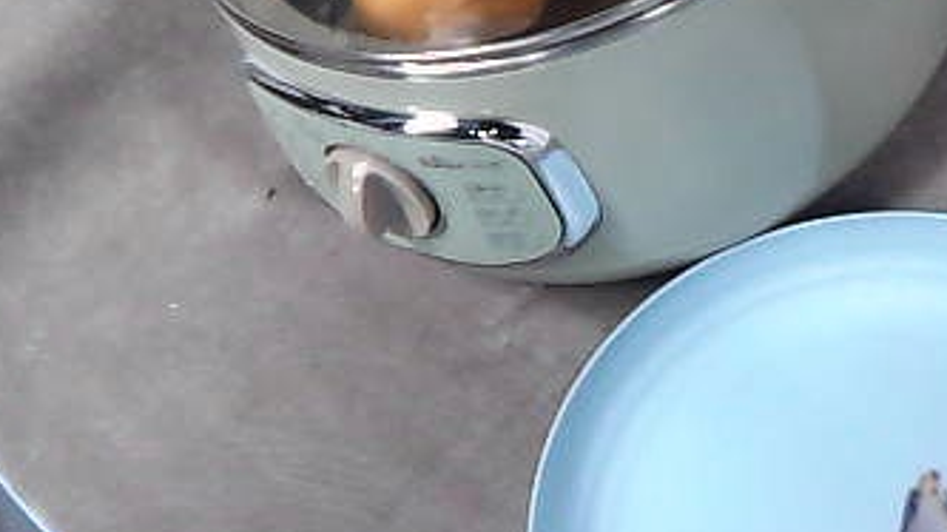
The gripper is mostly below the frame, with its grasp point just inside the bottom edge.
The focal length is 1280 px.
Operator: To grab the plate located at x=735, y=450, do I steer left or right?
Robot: right
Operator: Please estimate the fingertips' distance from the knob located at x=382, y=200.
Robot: 26.0cm
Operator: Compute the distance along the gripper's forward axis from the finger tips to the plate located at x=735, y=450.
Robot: 23.6cm
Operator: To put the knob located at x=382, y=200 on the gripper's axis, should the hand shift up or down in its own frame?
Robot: down
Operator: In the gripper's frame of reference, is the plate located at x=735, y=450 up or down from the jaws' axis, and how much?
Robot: down: 12.3cm
